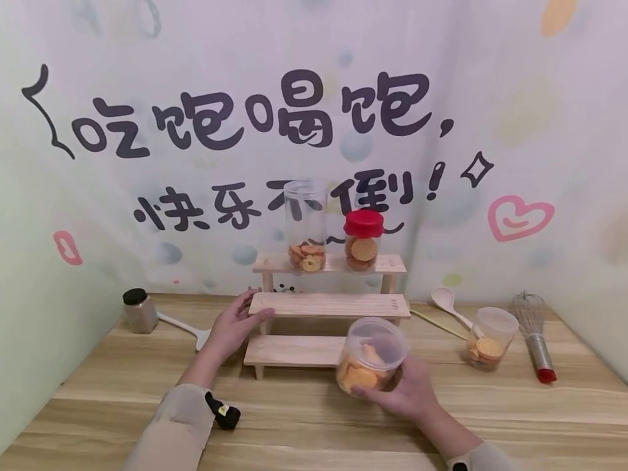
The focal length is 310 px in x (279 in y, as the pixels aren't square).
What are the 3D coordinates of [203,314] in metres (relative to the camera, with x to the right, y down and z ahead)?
(-0.249, 0.196, 0.698)

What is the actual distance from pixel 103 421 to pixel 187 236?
38.3 centimetres

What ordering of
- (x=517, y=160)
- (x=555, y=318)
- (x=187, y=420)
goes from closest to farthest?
1. (x=187, y=420)
2. (x=517, y=160)
3. (x=555, y=318)

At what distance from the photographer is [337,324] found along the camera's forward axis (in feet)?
2.184

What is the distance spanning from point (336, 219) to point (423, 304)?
339 millimetres

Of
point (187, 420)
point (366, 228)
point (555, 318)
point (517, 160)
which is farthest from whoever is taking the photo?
point (555, 318)

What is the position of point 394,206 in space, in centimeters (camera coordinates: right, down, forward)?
(16.1, -6.4, 62.8)

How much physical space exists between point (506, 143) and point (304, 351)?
561mm

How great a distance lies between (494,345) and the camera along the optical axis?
1.912ft

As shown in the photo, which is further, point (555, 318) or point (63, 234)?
point (555, 318)

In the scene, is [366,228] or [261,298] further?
[261,298]

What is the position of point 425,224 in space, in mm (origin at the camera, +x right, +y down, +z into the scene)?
(237, -26, 669)

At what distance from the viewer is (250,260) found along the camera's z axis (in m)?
0.724

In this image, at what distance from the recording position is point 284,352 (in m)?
0.550

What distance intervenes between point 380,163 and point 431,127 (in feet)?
0.345

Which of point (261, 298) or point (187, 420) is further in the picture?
point (261, 298)

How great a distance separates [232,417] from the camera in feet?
1.587

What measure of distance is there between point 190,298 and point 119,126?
42.3 centimetres

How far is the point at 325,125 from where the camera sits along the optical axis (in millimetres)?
535

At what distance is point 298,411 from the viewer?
500mm

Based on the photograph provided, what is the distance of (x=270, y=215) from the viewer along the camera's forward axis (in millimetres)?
655

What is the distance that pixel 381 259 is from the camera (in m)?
0.638

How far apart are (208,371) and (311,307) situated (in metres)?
0.208
